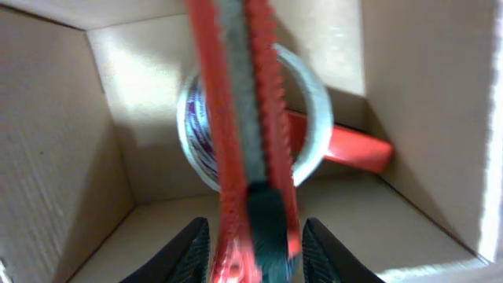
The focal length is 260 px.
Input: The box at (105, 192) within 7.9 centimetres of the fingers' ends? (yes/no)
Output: No.
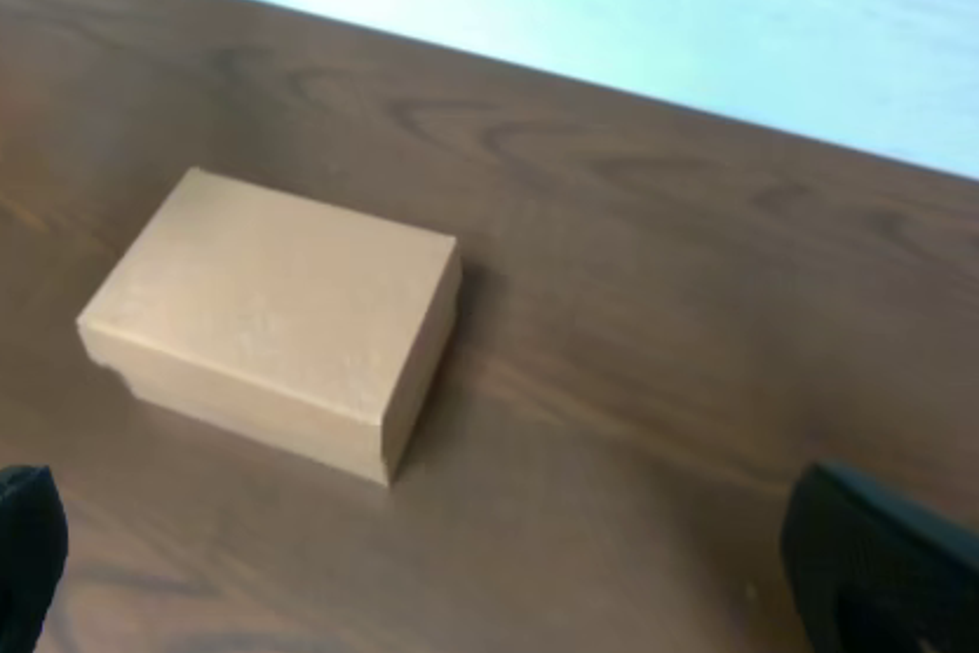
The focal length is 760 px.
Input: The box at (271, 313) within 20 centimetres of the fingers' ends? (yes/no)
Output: No.
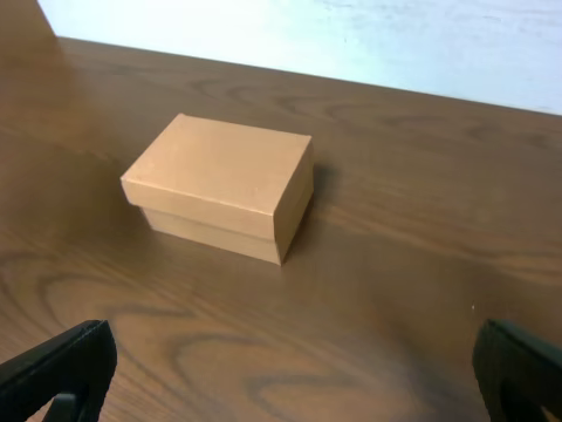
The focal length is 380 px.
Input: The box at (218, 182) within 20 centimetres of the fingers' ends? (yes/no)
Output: No.
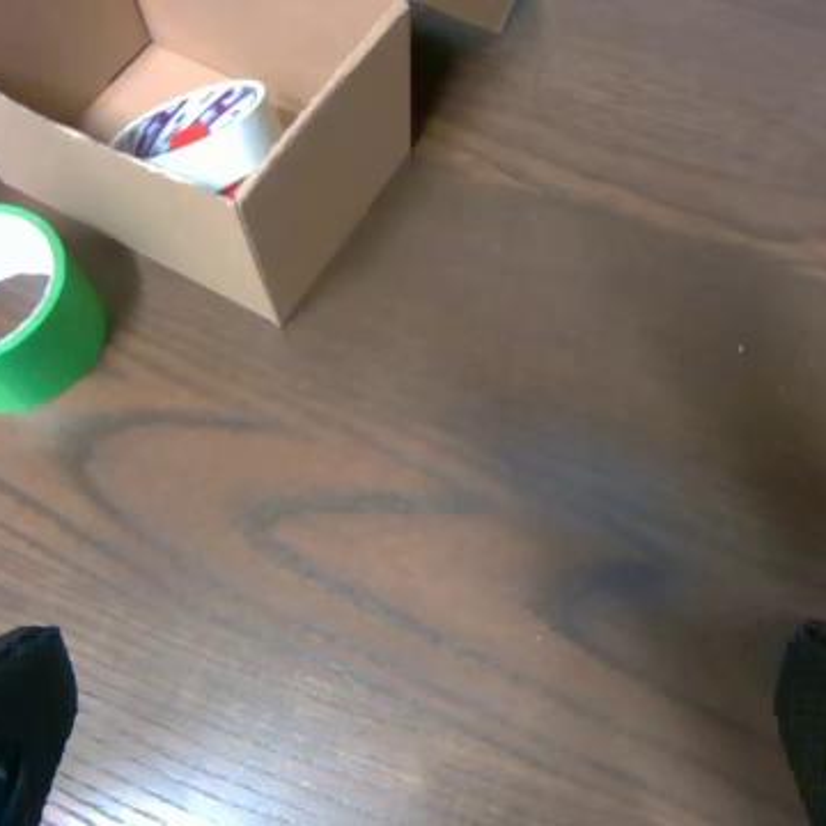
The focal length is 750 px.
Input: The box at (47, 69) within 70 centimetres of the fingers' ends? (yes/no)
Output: Yes.
